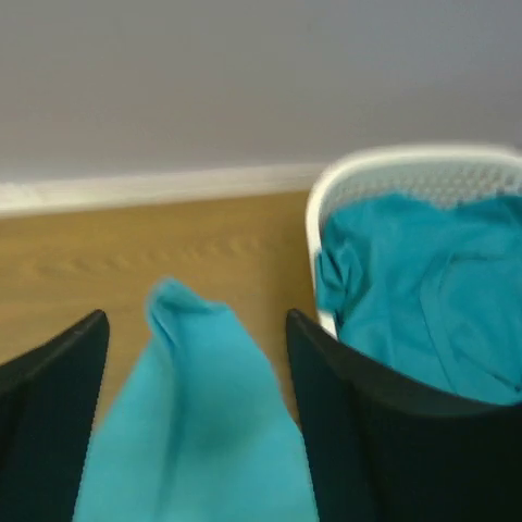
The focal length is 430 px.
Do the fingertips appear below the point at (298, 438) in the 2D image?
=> no
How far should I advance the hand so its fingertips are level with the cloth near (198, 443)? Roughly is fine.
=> around 3 centimetres
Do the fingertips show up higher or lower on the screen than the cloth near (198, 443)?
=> higher
